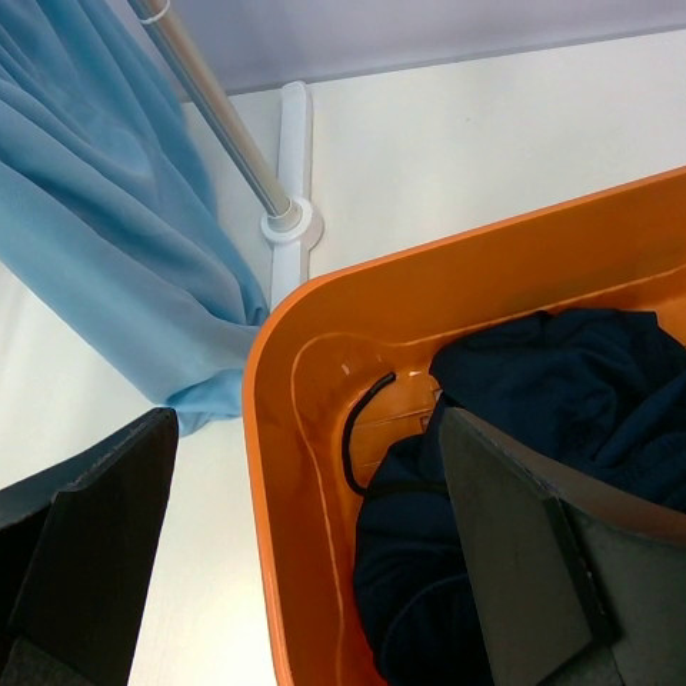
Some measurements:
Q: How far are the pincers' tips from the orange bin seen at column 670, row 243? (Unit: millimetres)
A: 324 millimetres
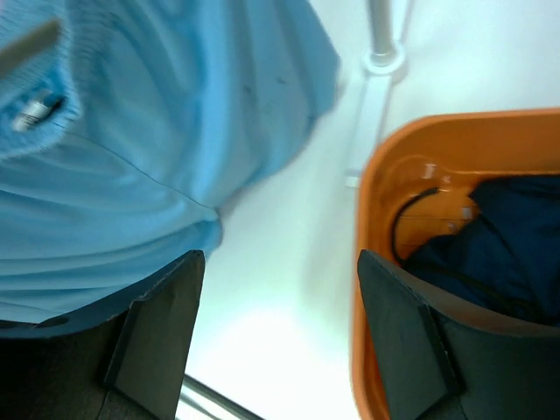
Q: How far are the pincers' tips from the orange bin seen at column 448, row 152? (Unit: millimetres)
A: 247 millimetres
